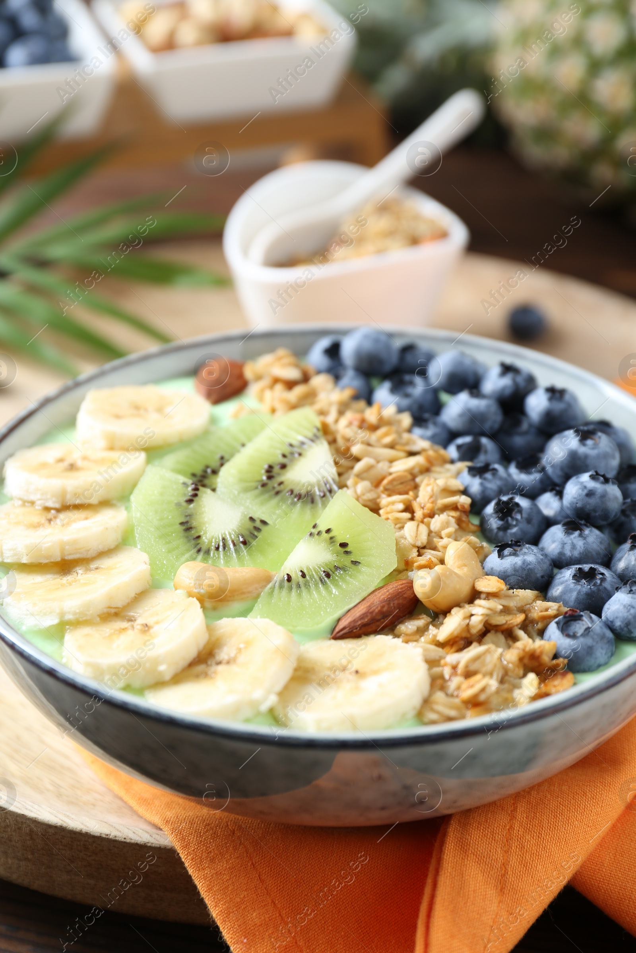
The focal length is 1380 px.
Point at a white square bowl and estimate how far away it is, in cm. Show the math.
Location: (343, 279)
Endpoints: (223, 237), (446, 277)
Size in pixels = √((446 − 223)² + (277 − 237)²) = 227 px
True size ≈ 7.6 cm
Distance from the camera = focal length × true size / size in pixels = 1380 × 7.6 / 227 = 46.2 cm
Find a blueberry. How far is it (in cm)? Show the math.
Location: (580, 454)
Endpoints: (543, 456), (618, 451)
Size in pixels = √((618 − 543)² + (456 − 451)²) = 75 px
True size ≈ 1.8 cm
Distance from the camera = focal length × true size / size in pixels = 1380 × 1.8 / 75 = 33.1 cm
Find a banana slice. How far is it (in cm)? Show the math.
Location: (232, 672)
Endpoints: (161, 706), (293, 637)
Size in pixels = √((293 − 161)² + (706 − 637)²) = 149 px
True size ≈ 3.1 cm
Distance from the camera = focal length × true size / size in pixels = 1380 × 3.1 / 149 = 28.7 cm
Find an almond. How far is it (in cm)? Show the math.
Location: (378, 611)
Endpoints: (332, 637), (413, 590)
Size in pixels = √((413 − 332)² + (637 − 590)²) = 94 px
True size ≈ 2.1 cm
Distance from the camera = focal length × true size / size in pixels = 1380 × 2.1 / 94 = 30.8 cm
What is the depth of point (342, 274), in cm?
45.0
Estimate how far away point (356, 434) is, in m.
0.36
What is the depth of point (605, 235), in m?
0.64
